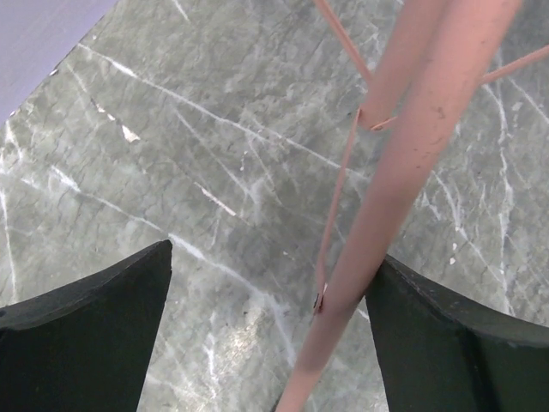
1. Does the camera see the point at 476,290 from a shorter distance than the point at 173,33? Return a boolean.
true
2. Is the point at 178,81 less than 500 mm from the camera? Return a boolean.
true
3. Check whether the distance from the camera to the point at 114,194 exceeds 500 mm. Return a boolean.
false
4. What distance is the point at 282,321 from the camera at? Answer in a sentence.
Seen from the camera, the point at 282,321 lies at a depth of 262 mm.
5. How far is the point at 311,93 located from the point at 476,290? Answer in a sentence.
The straight-line distance between the point at 311,93 and the point at 476,290 is 190 mm.
6. What's the z-distance of the point at 294,304 from the camera? Answer in a sentence.
The camera sees the point at 294,304 at a depth of 263 mm.
